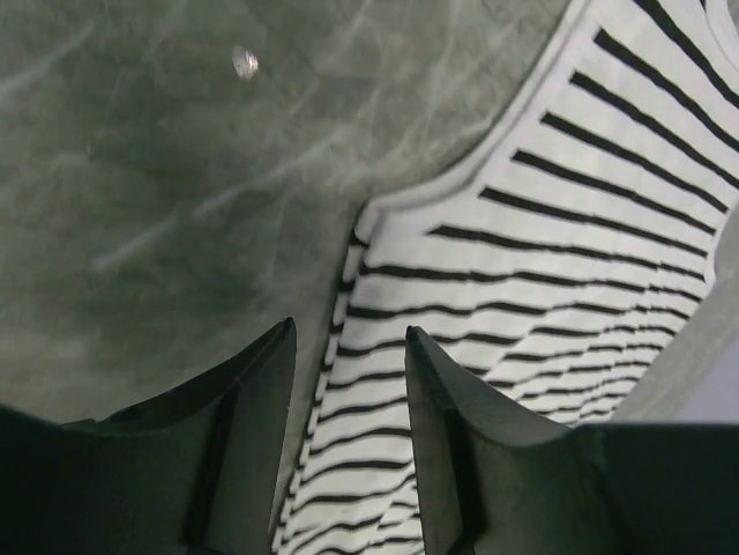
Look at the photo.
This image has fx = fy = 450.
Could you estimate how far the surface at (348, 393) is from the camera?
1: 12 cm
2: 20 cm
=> 2
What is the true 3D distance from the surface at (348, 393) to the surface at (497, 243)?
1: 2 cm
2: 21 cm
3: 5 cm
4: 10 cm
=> 4
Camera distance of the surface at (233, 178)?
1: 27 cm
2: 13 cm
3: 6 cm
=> 2
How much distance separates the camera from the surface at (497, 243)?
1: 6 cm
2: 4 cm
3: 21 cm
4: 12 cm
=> 3
